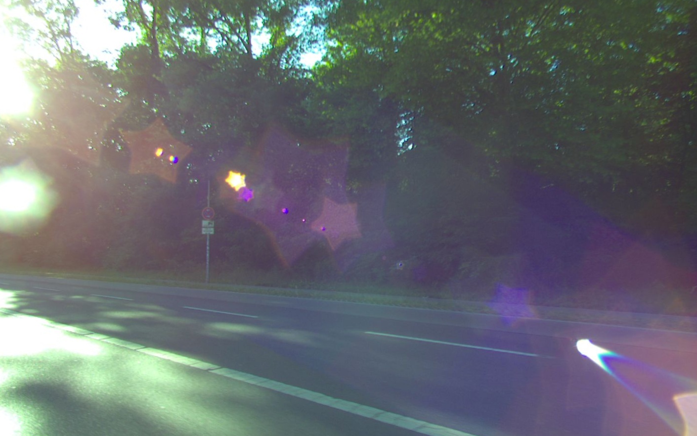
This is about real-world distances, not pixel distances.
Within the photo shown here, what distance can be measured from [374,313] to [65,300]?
10528mm

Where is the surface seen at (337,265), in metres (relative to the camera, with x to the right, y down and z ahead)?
(-0.43, 2.01, 21.30)

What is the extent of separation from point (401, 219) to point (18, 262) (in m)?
50.0

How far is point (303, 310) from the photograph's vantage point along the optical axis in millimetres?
11618

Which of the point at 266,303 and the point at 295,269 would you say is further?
the point at 295,269

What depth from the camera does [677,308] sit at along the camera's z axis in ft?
37.6

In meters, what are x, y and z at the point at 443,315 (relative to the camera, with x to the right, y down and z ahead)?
(1.97, 1.98, 10.14)

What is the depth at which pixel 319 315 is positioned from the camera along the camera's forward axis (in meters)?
10.7

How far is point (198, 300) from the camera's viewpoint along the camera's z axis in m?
14.4

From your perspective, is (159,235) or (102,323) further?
(159,235)

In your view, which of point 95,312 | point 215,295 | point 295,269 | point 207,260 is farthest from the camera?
point 207,260

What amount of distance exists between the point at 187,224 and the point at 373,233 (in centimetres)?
1745

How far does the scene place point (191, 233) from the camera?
30.6 m

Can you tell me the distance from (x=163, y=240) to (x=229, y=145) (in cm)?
1225

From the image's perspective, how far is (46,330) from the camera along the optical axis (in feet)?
31.0

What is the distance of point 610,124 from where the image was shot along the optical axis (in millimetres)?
13005

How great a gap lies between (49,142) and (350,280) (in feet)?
128

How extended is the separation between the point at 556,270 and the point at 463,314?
24.8 feet

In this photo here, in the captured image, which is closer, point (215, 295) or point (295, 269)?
point (215, 295)

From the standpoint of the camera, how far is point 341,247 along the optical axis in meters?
22.1

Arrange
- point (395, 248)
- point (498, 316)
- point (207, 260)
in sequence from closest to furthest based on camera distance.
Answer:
1. point (498, 316)
2. point (395, 248)
3. point (207, 260)

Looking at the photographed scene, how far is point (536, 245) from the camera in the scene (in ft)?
52.0

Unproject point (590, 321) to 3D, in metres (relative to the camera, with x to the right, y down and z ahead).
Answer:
(4.51, 1.88, 8.99)
